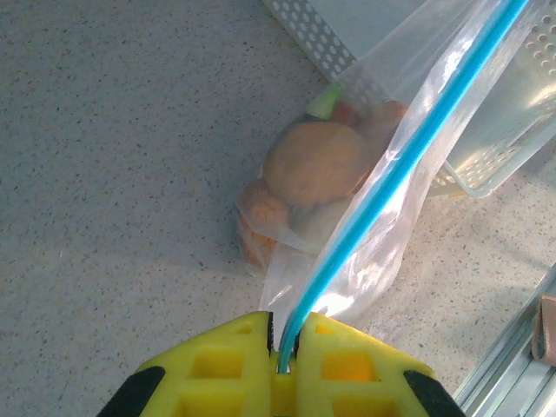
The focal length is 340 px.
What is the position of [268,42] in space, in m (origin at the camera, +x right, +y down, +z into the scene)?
(-0.011, -0.194, 0.394)

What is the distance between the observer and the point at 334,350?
0.071m

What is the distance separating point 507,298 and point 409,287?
12.4cm

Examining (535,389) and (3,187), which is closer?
(3,187)

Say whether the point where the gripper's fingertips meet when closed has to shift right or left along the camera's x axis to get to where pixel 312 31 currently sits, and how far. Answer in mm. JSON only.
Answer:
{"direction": "right", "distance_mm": 35}

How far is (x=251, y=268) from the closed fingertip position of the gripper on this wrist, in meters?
0.259

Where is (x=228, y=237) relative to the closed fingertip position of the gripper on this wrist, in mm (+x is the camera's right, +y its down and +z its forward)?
(-54, -3, 265)

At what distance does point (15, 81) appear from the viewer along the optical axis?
13.73 inches

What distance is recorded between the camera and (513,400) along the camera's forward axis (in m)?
0.375

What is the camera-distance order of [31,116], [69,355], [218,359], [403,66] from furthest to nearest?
[403,66]
[31,116]
[69,355]
[218,359]

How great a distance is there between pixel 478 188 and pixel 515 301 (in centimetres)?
17.2

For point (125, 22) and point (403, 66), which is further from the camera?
point (403, 66)

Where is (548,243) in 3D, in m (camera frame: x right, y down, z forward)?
(0.332, 0.044, 0.410)

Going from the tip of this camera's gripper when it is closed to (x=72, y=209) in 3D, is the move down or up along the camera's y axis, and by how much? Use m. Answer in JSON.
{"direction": "up", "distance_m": 0.032}

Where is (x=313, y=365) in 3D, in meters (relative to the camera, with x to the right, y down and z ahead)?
(0.007, 0.031, 0.066)

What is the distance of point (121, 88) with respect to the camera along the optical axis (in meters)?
0.363

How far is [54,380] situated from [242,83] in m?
0.356

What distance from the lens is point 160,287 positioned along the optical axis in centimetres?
34.2

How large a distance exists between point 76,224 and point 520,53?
22.20 inches

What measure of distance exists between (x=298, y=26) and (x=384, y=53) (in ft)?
0.371

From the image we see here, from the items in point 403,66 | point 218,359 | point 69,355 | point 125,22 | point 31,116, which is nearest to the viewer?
point 218,359

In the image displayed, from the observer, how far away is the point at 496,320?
15.22 inches

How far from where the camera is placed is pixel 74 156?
13.66 inches

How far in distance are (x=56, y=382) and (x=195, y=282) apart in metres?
0.156

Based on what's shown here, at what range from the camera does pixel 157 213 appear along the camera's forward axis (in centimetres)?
35.1

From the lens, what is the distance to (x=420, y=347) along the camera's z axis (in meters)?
0.370

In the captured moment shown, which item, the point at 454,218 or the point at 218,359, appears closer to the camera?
the point at 218,359
